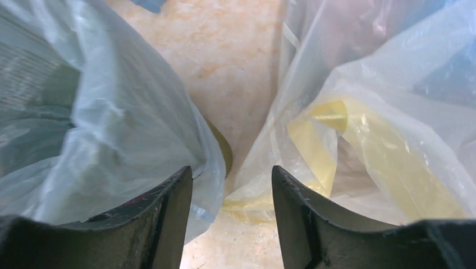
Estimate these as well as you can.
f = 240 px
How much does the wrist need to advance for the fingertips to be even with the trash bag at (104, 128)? 0.4 inches
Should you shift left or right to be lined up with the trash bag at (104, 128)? left
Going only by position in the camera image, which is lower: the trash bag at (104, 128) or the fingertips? the fingertips
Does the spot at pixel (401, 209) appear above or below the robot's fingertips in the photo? below
